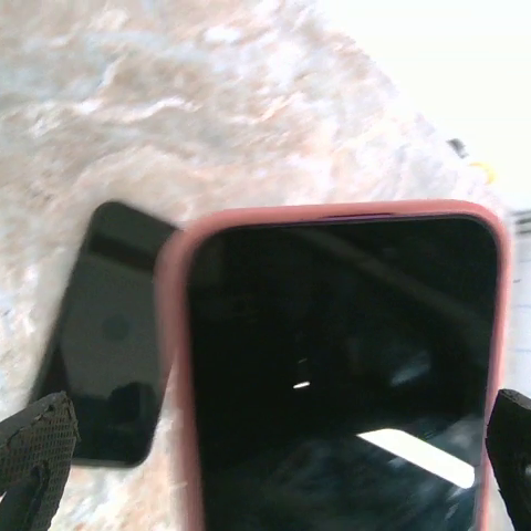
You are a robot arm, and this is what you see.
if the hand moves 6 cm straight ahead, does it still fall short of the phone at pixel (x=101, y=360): yes
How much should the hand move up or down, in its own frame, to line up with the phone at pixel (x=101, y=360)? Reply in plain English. For the arm to point straight at the phone at pixel (x=101, y=360), its up/down shift in the end effector's frame is 8.6 cm down.
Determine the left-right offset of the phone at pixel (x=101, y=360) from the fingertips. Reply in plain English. Roughly 10.1 cm left for the phone at pixel (x=101, y=360).
